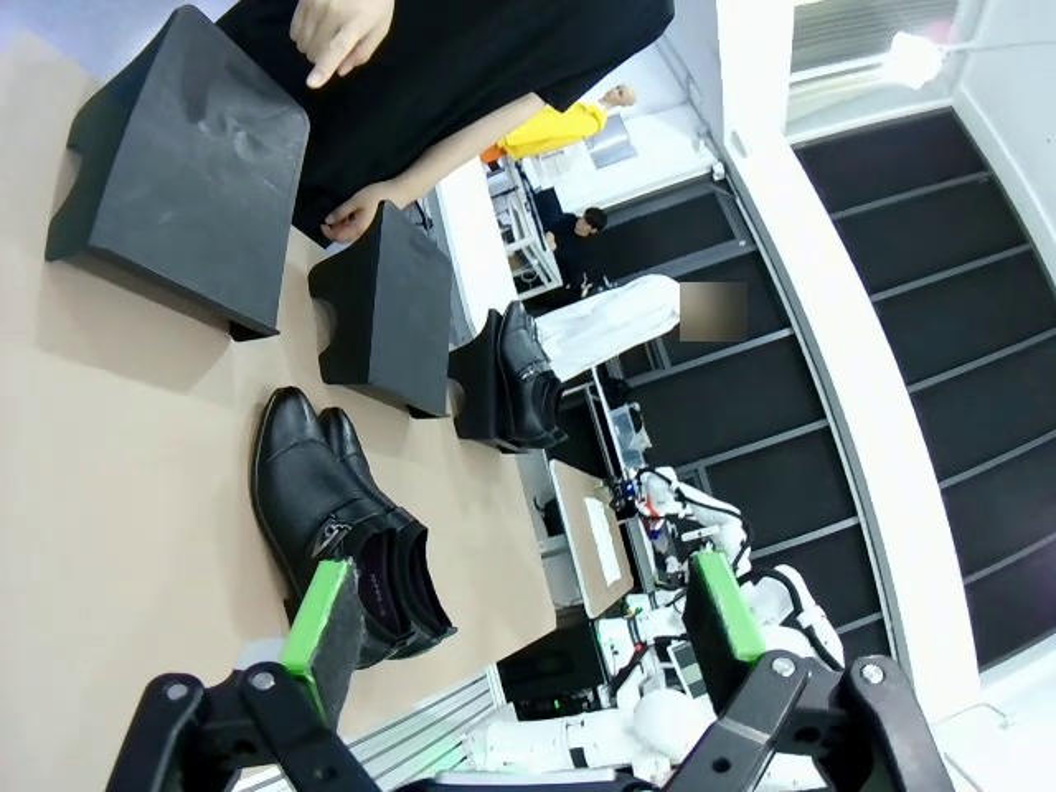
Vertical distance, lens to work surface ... 36 cm
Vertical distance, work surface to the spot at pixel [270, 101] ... 11 cm
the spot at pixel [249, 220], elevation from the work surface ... 8 cm
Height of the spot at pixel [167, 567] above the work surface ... 0 cm
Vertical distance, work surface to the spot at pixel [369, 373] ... 6 cm
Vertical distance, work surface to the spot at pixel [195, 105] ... 10 cm
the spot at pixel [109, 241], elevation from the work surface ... 7 cm
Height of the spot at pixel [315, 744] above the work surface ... 29 cm
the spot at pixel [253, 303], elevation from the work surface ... 7 cm
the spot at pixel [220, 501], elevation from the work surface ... 0 cm
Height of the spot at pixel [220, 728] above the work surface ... 27 cm
